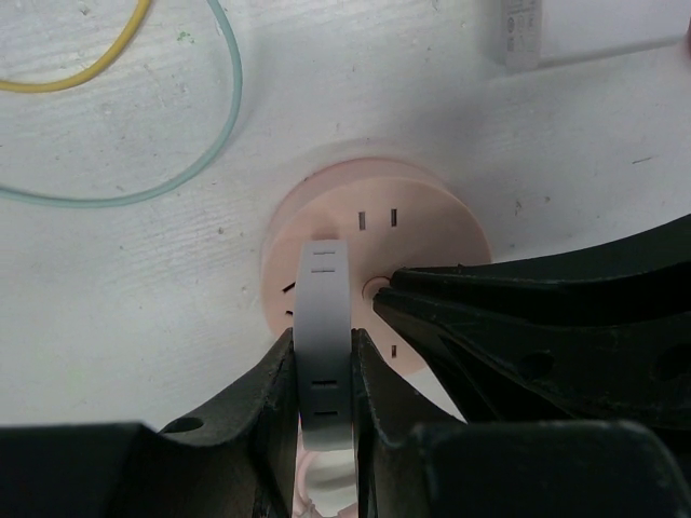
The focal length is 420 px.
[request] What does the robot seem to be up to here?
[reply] It seems to be handling a pale grey block over a round pink socket-like object.
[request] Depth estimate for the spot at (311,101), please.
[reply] Somewhere near 0.169 m.
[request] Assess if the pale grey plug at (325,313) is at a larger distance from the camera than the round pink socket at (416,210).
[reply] No
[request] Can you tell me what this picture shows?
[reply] Dark gripper fingers hold a pale grey block over a round pink slotted object on a worn white surface, with another black gripper-like part at the right, a yellow cable and a pale blue-green cable at the upper left, and a white box-like object at the upper right.
